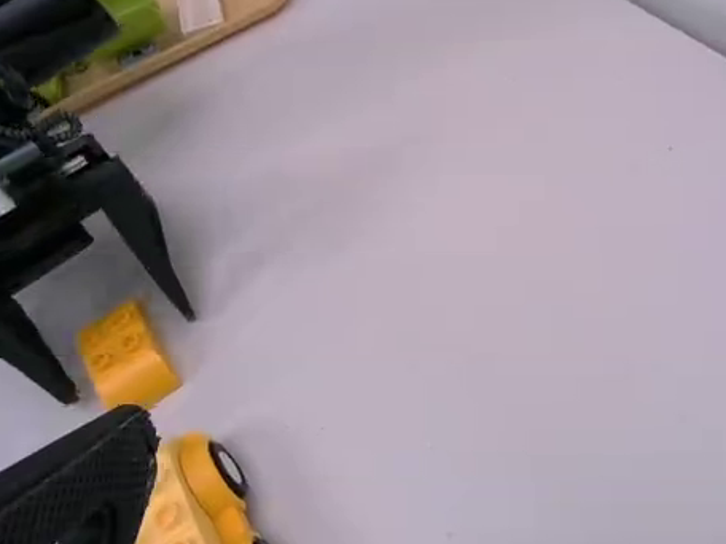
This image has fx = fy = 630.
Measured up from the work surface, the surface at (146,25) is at 3.1 cm.
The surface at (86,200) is 7.1 cm above the work surface.
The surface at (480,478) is 0.0 cm above the work surface.
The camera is 28.2 cm above the work surface.
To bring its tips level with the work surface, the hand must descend 18.6 cm.
